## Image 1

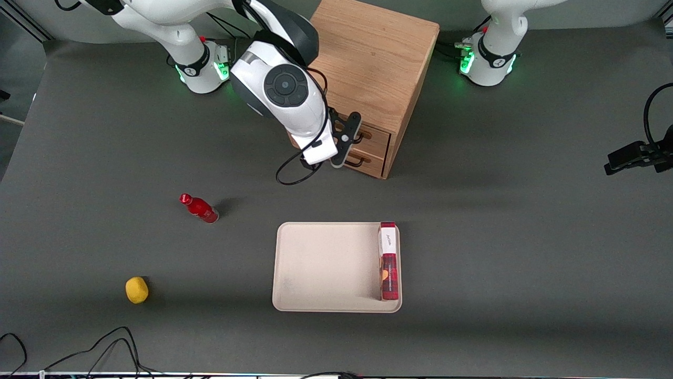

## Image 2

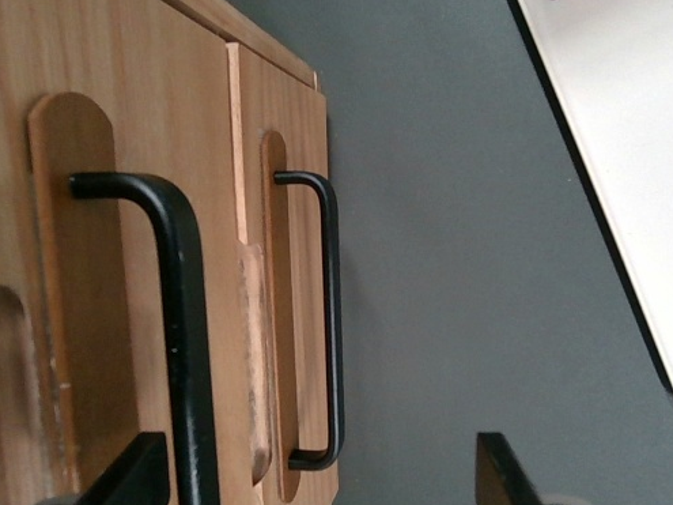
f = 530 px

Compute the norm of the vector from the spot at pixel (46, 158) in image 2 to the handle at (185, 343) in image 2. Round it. Best guess: 6cm.
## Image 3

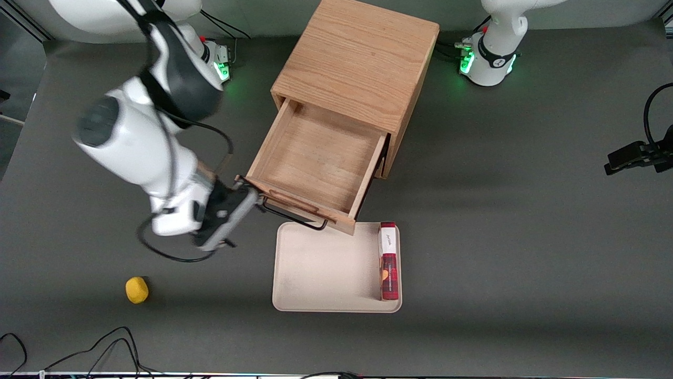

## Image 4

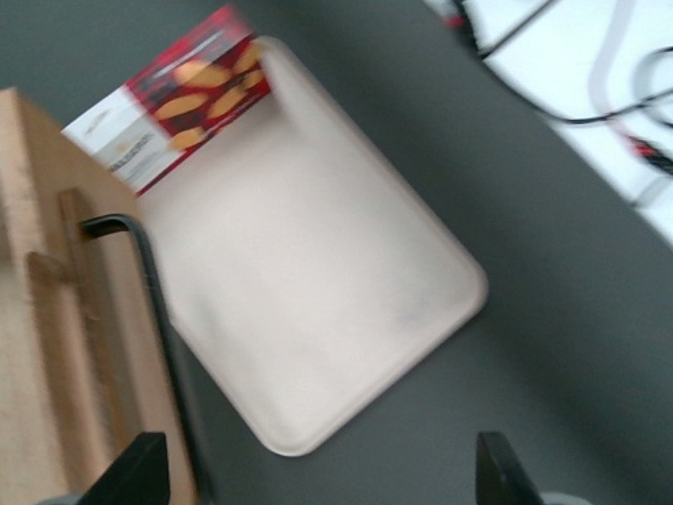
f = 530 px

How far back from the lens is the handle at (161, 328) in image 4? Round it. Roughly 27cm.
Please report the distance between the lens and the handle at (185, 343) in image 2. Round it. Approximately 14cm.
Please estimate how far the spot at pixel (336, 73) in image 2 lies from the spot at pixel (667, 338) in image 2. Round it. That's roughly 31cm.
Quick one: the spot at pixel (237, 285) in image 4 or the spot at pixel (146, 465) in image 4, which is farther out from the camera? The spot at pixel (237, 285) in image 4 is further.
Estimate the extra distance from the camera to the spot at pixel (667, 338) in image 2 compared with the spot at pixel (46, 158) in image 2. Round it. Estimated 23cm.
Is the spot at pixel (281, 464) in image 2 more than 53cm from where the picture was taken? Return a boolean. false
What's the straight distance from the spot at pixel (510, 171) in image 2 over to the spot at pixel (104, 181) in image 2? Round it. Looks like 30cm.
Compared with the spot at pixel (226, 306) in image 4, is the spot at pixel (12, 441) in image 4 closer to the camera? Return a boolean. true
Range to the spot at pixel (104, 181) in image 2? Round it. Approximately 14cm.
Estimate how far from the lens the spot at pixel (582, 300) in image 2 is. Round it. The camera is 37cm from the spot at pixel (582, 300) in image 2.
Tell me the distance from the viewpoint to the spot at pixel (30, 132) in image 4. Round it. Around 26cm.
